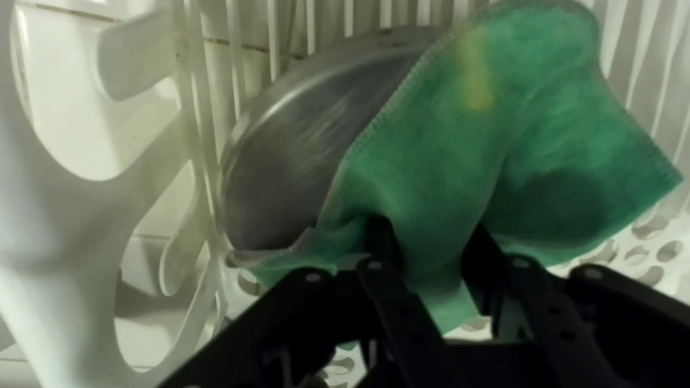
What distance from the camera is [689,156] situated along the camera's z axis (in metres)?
0.213

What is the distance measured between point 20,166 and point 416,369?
100mm

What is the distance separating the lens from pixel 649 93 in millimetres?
199

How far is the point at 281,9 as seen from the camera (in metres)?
0.179

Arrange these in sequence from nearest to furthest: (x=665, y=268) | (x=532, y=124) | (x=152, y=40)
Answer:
(x=532, y=124)
(x=152, y=40)
(x=665, y=268)

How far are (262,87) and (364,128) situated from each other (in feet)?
0.236

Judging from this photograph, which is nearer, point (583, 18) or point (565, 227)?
point (583, 18)

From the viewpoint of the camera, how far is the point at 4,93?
3.76 inches

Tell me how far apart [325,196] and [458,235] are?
1.97 inches

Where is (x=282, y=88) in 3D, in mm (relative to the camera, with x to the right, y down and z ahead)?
(-22, -38, 151)

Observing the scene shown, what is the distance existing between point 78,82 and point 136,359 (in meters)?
0.192

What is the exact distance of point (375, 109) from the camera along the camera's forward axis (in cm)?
14.4

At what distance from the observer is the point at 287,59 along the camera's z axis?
0.622 feet

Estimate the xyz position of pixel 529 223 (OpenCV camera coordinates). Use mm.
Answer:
(69, 11, 157)

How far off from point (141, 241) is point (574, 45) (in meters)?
0.229

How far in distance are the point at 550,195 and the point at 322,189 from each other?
0.083 m

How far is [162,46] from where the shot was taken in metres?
0.169

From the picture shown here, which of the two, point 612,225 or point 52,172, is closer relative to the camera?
point 52,172

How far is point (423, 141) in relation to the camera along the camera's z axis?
13.3cm

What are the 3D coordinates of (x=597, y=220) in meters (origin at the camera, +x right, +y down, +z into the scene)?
(0.090, 0.009, 0.150)

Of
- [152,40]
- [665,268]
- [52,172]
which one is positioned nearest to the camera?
[52,172]

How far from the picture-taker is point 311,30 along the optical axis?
0.598 ft
